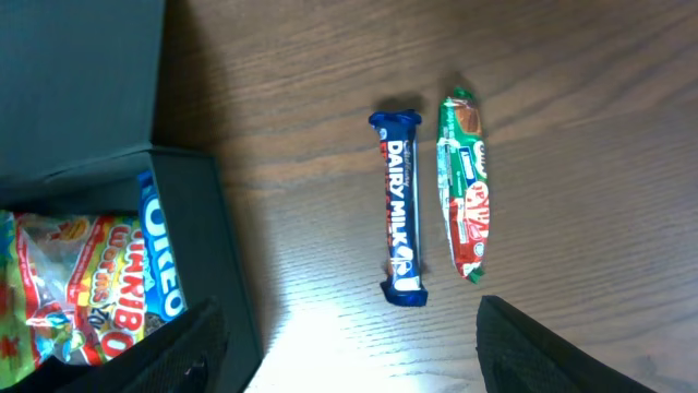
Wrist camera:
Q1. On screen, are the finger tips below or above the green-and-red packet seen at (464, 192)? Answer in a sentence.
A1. In the photo, the finger tips are below the green-and-red packet seen at (464, 192).

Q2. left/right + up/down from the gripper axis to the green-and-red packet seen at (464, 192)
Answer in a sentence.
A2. The gripper should go 8.1 centimeters to the right and 3.0 centimeters down.

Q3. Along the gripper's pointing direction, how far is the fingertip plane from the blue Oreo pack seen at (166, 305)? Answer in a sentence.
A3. I'd say 11.4 centimeters.

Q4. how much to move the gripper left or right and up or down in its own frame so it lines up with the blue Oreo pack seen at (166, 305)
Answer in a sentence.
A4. Aligning the claw with the blue Oreo pack seen at (166, 305) in the gripper frame takes 12.3 centimeters to the left and 9.6 centimeters down.

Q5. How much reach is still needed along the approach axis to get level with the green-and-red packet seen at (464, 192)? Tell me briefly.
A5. Close to 15.4 centimeters.

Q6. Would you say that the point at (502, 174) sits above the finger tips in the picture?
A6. Yes.

